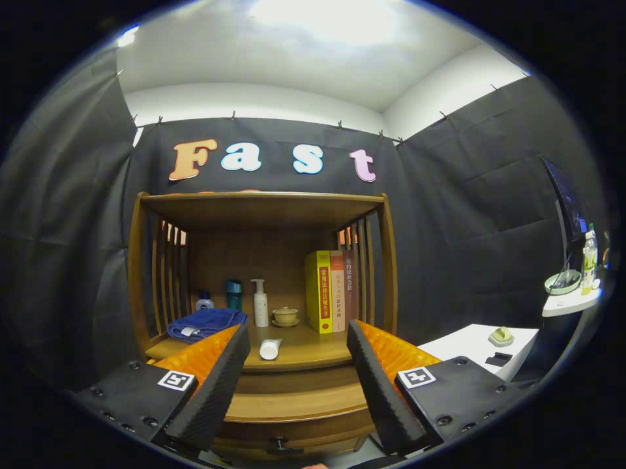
- What's the distance from my viewpoint to the white tube?
- I'd say 37.4 centimetres.
- Tell me by how much the spot at pixel (223, 159) is farther from the camera than the wooden cabinet @ (267, 215).
- It's 61.2 centimetres farther away.
- Give the depth of the spot at pixel (315, 137) relative to the camera.
- Around 150.1 centimetres.
- How much more depth does the spot at pixel (457, 262) have than the folded blue towel @ (202, 324)?
- By about 71.6 centimetres.
- What is the distance between the spot at pixel (459, 131) and the white pump bottle @ (260, 303), measured point to point?
- Approximately 192.4 centimetres.
